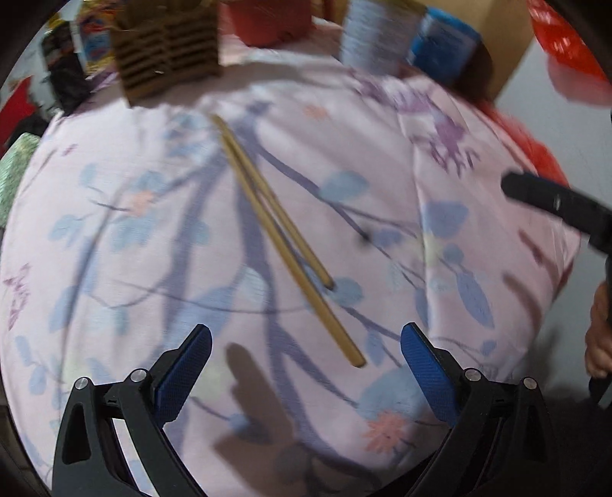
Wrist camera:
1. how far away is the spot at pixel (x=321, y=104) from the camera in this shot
Looks like 22.8 cm.
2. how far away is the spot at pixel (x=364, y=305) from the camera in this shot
Looks like 14.7 cm.
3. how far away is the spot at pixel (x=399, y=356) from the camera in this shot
Looks like 13.3 cm.
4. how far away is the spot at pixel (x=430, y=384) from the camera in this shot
Looks like 7.7 cm.
